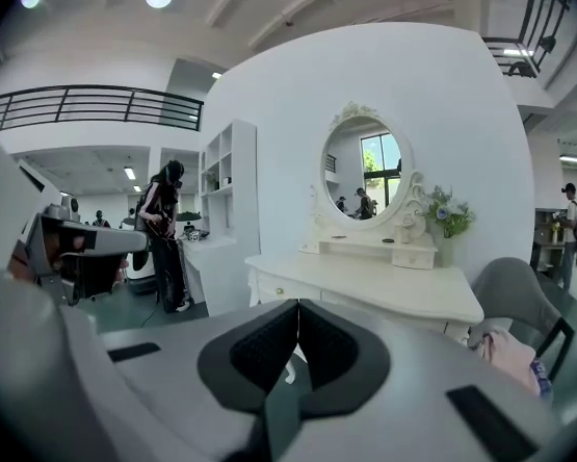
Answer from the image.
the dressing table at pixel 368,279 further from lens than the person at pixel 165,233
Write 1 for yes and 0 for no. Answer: 0
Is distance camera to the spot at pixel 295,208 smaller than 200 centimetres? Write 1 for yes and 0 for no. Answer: 1
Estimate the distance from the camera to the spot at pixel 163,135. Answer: 224.9 centimetres
